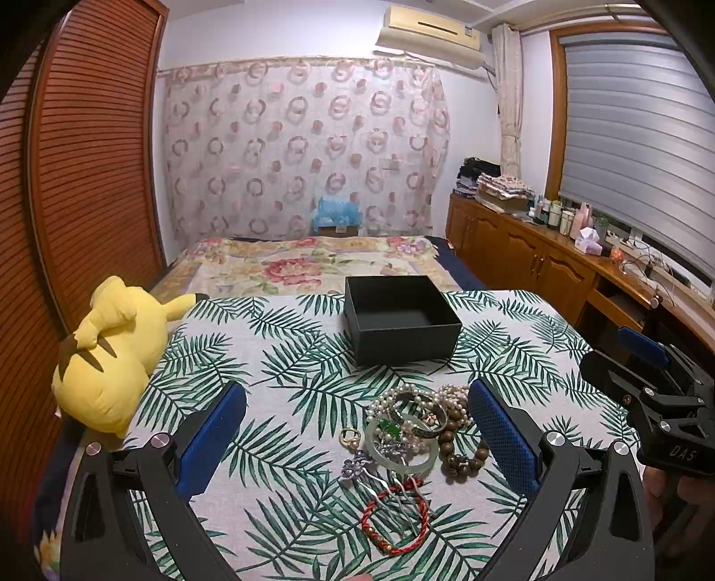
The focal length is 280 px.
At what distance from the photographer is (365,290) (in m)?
0.41

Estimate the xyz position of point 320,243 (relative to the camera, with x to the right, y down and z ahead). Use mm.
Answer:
(-198, -328, 1454)

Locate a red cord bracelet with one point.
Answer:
[396, 519]

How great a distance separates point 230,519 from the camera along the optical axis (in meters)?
0.16

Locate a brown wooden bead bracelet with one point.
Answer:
(460, 447)

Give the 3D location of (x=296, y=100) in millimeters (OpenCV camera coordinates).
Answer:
(-450, -1518, 1605)

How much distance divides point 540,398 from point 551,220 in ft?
5.72

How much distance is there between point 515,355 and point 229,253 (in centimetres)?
134.2

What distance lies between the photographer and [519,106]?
4.839ft

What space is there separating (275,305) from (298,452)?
0.839 ft

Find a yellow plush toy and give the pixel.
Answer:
(107,353)

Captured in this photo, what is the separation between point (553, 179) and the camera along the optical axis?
1.46 metres

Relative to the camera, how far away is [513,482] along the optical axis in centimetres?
6.3

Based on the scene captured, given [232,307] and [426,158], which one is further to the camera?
[426,158]

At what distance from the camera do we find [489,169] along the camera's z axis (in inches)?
72.09

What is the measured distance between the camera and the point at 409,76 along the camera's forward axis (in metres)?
1.59

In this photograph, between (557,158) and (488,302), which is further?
(557,158)

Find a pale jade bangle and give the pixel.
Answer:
[398, 463]

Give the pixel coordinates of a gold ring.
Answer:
(351, 437)

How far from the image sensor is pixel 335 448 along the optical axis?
0.23m

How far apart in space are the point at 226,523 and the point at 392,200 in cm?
225.6

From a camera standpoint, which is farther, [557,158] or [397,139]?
[397,139]
